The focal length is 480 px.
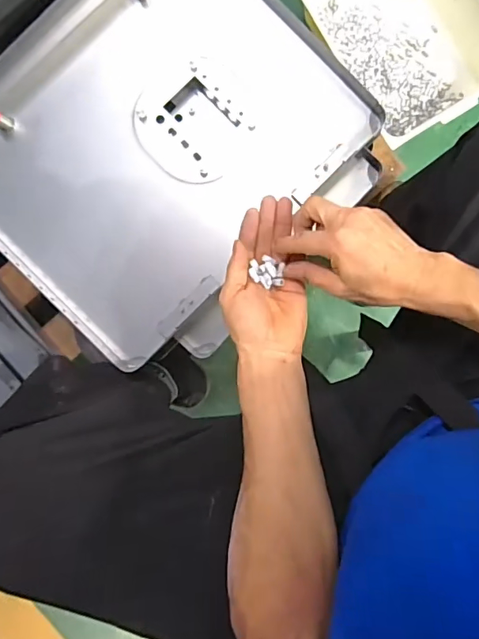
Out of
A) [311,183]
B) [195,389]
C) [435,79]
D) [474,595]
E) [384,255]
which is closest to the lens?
[474,595]

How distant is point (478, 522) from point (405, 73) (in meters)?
0.86

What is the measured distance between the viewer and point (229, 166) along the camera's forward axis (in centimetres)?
60.6

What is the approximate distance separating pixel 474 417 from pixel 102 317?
0.45 meters

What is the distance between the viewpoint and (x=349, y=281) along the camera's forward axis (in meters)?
0.41

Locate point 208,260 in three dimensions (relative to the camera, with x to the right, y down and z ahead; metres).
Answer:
(-0.038, -0.078, 0.612)

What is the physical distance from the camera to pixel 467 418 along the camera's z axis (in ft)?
1.48

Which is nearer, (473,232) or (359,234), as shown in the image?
(359,234)

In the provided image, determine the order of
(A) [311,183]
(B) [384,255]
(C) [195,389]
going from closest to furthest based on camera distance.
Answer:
1. (B) [384,255]
2. (A) [311,183]
3. (C) [195,389]

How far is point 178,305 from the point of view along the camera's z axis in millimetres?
613

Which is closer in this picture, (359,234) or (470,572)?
(470,572)

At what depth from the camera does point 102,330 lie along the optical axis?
639mm

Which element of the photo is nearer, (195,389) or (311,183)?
(311,183)

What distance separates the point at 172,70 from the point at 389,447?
0.51 m

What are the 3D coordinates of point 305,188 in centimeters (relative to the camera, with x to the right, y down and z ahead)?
(8.5, -16.8, 59.4)

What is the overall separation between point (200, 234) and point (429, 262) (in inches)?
12.19

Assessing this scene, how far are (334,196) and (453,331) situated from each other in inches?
18.64

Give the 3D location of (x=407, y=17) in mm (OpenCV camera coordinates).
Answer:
(334, -603, 880)

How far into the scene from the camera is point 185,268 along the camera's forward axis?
614 mm

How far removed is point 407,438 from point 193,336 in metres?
0.31

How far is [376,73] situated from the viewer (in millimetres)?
894

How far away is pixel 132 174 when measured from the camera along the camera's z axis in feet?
2.01

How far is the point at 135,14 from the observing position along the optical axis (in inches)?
23.65
